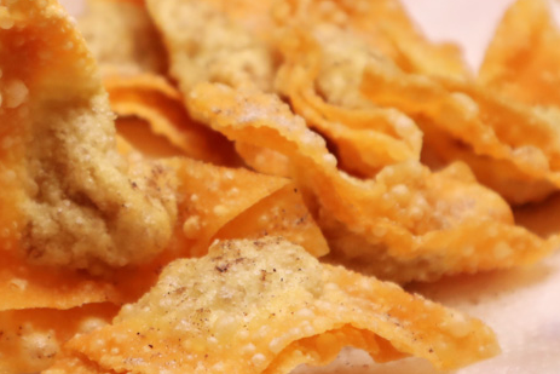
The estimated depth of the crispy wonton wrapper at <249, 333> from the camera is 0.250 m.
